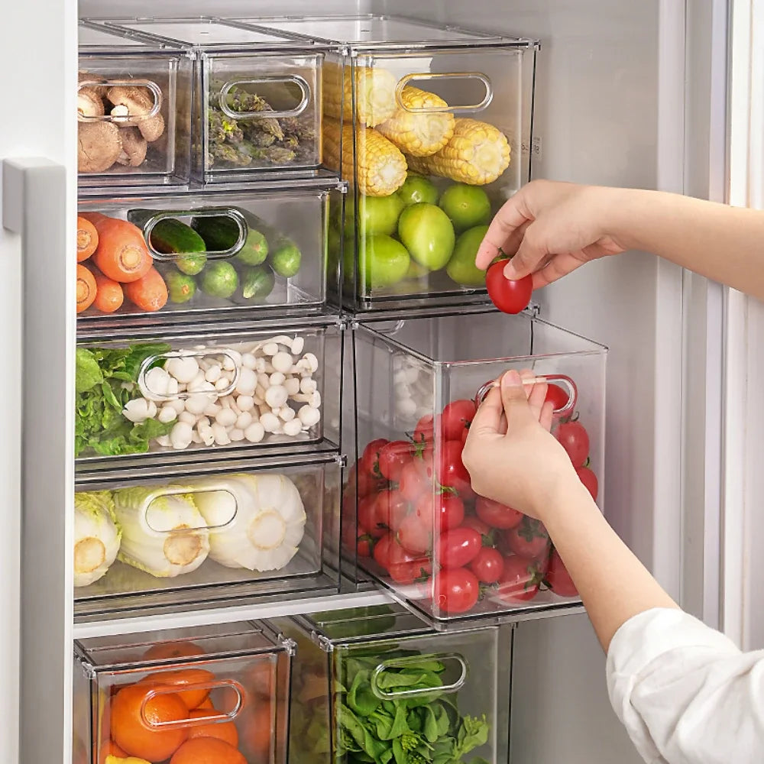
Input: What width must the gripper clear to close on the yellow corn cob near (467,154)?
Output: 0.06 m.
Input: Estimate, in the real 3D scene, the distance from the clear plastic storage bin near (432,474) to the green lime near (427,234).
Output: 0.21 m.
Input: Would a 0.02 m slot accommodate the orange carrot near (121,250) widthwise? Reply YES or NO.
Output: NO.
